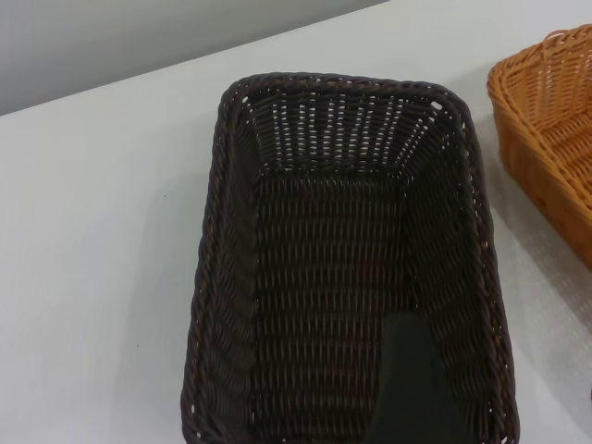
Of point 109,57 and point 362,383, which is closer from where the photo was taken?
point 362,383

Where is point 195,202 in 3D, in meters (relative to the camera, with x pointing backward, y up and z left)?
(-0.543, 0.026, 0.102)

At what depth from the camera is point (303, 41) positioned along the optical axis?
64.5 cm

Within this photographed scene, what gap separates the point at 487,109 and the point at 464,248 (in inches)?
9.95

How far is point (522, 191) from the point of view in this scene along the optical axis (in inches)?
22.01

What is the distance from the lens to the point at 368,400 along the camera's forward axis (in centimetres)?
44.3

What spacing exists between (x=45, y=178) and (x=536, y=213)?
47.0 centimetres

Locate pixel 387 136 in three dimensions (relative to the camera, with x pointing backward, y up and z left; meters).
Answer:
(-0.514, 0.084, -0.077)

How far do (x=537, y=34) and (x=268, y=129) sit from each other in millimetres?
373

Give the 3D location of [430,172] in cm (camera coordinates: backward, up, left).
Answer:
(-49.5, 5.0, -11.2)

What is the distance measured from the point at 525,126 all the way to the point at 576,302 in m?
0.16

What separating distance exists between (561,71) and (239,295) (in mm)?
379

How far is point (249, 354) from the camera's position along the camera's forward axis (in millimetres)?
451

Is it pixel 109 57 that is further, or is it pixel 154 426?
pixel 109 57

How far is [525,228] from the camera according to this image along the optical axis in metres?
0.54

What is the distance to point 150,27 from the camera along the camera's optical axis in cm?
64.4

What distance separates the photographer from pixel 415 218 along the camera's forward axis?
0.51 m

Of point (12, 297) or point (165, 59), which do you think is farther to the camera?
point (165, 59)

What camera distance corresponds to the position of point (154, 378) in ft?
1.51

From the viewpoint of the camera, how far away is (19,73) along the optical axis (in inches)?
24.64

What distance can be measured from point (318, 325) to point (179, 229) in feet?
0.53
